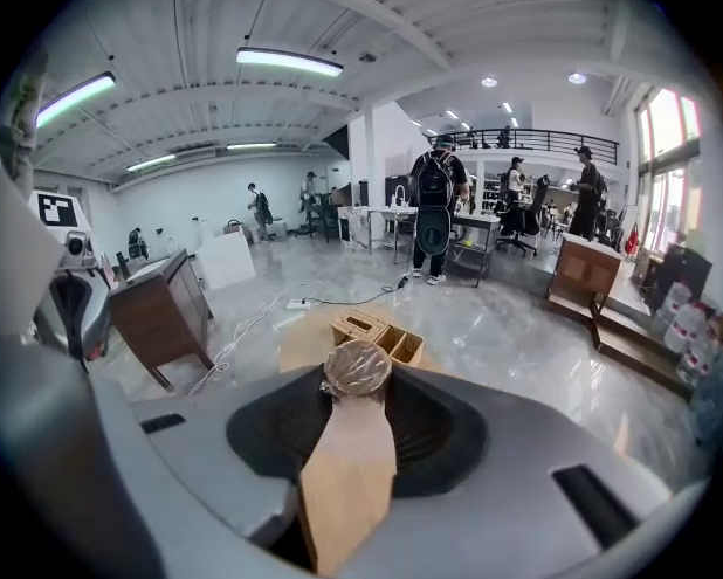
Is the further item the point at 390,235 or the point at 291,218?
the point at 291,218

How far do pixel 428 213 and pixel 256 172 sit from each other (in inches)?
222.23

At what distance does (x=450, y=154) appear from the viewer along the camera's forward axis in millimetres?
1403

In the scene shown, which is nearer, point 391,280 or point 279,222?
point 391,280

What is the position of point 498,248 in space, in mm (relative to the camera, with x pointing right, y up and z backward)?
(2094, 606, -2269)

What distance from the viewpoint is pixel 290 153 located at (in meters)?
4.550

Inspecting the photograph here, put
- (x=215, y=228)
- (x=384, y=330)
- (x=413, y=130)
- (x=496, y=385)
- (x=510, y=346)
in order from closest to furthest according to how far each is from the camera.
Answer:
(x=384, y=330) < (x=496, y=385) < (x=510, y=346) < (x=413, y=130) < (x=215, y=228)

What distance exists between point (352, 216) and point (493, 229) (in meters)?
2.323

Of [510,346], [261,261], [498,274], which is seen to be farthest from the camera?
[261,261]

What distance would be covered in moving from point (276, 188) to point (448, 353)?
6383mm

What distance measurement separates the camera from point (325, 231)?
14.516 feet

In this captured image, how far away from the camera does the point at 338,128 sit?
3.385m

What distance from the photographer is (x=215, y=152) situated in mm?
3223

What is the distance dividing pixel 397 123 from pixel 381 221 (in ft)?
7.881

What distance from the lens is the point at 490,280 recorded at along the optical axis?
2.079m

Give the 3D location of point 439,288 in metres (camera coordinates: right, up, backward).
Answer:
(0.906, 0.010, -1.969)

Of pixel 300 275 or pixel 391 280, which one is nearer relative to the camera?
pixel 391 280

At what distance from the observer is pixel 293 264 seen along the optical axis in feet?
9.431

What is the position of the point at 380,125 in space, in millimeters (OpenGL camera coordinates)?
(382, 3089, -2592)

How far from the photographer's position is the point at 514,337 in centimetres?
119.2

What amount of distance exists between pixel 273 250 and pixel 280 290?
7.221 feet

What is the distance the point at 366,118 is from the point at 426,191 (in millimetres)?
2318

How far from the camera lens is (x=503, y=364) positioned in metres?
1.005
